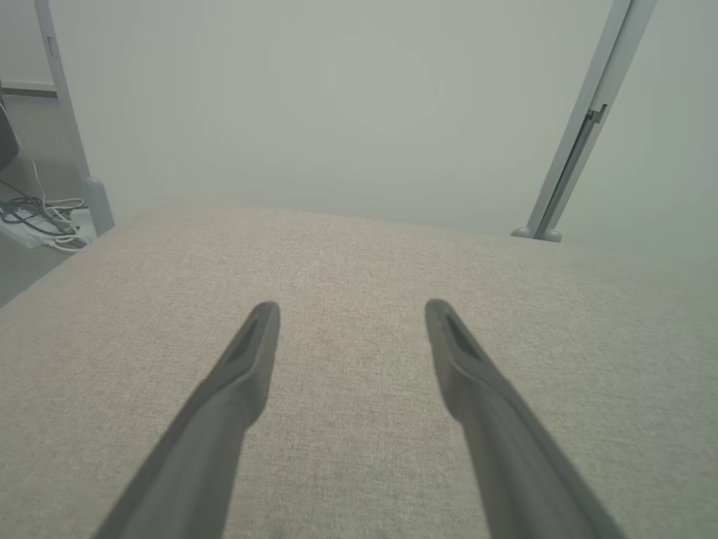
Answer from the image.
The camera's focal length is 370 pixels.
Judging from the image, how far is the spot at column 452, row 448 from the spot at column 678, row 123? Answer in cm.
Roughly 83.6 centimetres
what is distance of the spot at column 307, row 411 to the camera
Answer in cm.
Roughly 20.7 centimetres
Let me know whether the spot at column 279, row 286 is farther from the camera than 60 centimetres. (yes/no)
No
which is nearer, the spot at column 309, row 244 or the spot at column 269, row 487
The spot at column 269, row 487
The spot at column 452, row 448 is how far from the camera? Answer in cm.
Roughly 19.6 centimetres
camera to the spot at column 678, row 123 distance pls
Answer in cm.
Roughly 68.7 centimetres
